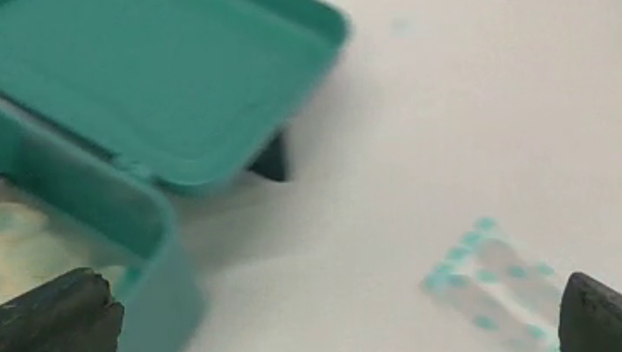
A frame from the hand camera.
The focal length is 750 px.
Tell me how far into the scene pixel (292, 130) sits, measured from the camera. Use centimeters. around 50.6 cm
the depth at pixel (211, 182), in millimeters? around 363 mm
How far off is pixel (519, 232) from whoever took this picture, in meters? around 0.464 m
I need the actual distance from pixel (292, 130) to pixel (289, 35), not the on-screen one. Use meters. around 0.071 m
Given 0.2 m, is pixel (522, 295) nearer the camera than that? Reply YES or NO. NO
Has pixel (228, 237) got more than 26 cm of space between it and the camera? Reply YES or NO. YES
